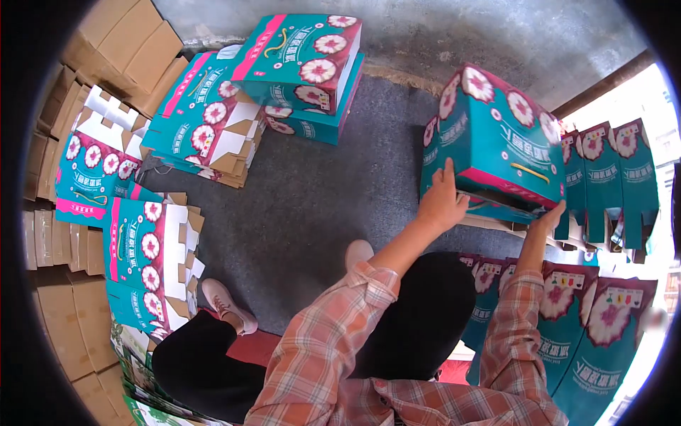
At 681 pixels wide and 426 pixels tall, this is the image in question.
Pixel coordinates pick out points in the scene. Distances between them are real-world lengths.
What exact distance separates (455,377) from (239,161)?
3.959 ft

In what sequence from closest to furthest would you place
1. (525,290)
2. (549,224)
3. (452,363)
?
(525,290) < (549,224) < (452,363)

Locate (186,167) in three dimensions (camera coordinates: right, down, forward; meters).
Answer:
(-0.672, -0.174, 0.660)

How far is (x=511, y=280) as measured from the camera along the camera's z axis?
33.5cm

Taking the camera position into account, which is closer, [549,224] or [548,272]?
[548,272]

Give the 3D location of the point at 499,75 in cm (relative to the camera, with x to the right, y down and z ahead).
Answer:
(57.6, -55.0, 61.1)

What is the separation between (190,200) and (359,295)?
807mm

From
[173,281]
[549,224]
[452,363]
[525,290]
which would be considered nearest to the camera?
[525,290]

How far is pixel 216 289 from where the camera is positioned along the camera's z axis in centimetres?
60.4

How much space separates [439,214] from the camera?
326 mm

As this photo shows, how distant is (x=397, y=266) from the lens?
284 mm

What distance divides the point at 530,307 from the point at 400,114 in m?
0.780

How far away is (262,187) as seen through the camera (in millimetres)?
704

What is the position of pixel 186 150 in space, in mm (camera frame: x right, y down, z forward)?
(-594, -213, 571)

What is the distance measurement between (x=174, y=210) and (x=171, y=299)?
32.4cm

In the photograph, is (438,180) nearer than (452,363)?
Yes

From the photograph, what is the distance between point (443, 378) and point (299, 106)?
1150mm

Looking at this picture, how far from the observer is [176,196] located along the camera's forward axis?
0.627m

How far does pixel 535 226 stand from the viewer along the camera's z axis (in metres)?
0.347

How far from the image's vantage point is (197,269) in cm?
61.7

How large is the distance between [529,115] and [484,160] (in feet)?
0.773

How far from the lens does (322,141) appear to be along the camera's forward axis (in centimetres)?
72.5

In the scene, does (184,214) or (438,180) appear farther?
(184,214)
